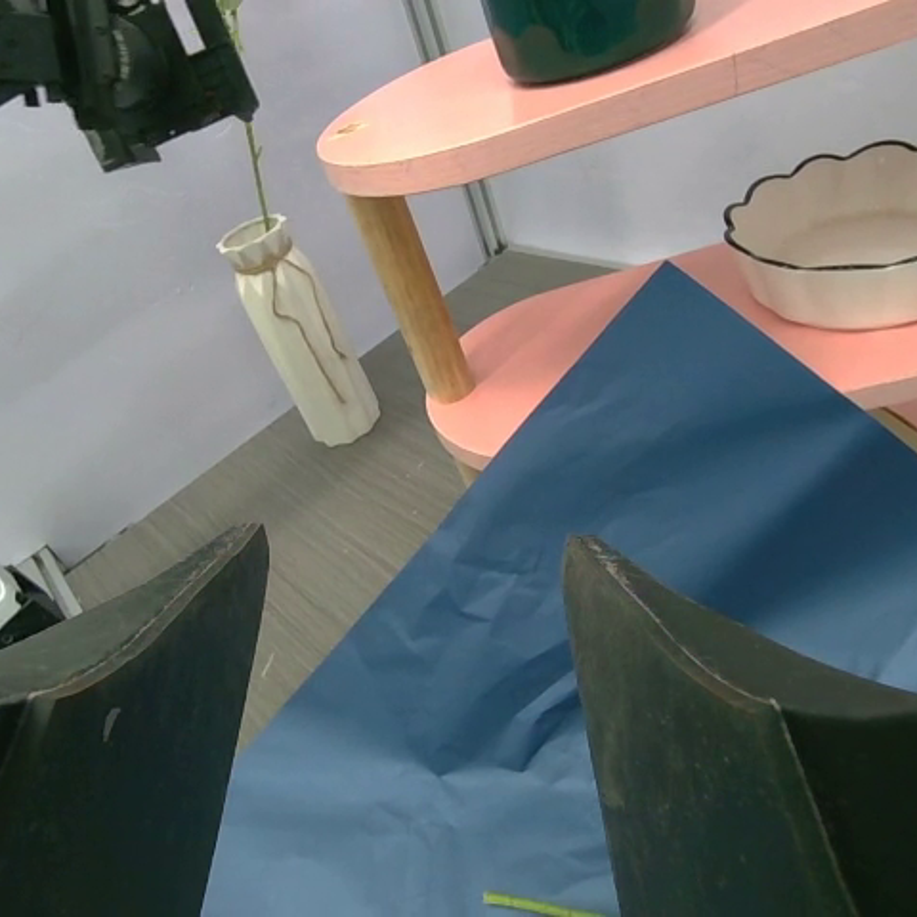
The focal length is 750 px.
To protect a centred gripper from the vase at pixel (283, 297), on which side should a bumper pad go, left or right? Left.
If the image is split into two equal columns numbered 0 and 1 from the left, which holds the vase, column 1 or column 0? Column 0.
